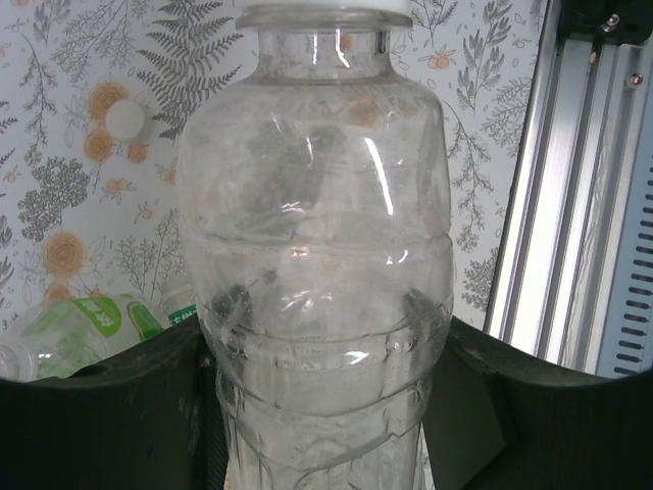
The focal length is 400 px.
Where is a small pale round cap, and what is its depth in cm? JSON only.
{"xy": [128, 121], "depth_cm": 35.9}
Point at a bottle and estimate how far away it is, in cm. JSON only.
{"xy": [304, 267], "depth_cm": 6.4}
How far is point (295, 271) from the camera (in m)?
0.06
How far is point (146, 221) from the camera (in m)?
0.36
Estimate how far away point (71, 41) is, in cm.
37.7
